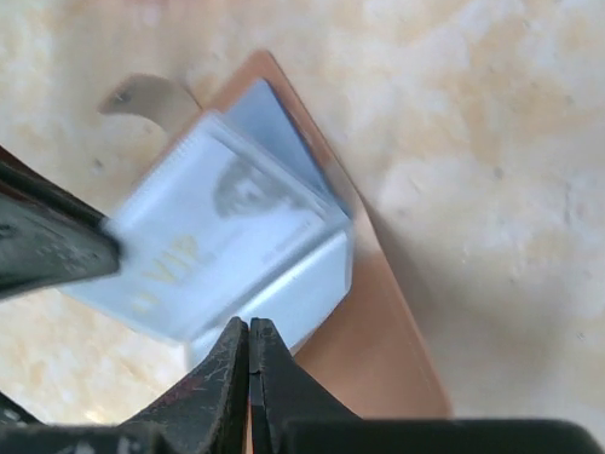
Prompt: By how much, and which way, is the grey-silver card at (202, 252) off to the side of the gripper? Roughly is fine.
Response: left: 2 centimetres

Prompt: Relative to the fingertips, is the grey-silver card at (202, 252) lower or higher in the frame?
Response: higher

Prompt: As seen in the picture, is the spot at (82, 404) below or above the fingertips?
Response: below

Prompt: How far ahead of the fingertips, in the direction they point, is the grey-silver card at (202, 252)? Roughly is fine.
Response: 4 centimetres

